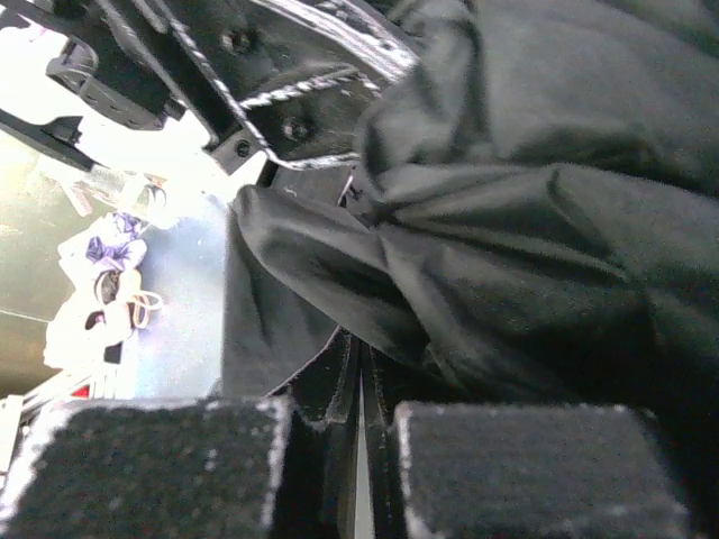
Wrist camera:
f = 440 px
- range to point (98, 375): 72.1cm
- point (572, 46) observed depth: 13.4cm
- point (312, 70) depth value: 11.9cm
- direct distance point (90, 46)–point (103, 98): 2.9cm
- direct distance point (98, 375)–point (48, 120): 48.5cm
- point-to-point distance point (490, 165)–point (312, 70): 5.4cm
